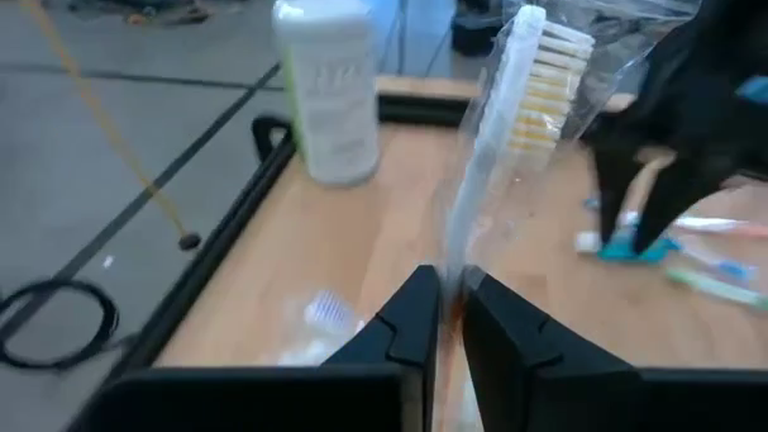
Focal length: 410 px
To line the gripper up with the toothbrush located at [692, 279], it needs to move 29 cm right.
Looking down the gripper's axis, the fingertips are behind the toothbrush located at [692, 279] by 28 cm.
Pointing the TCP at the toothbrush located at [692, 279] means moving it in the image down.
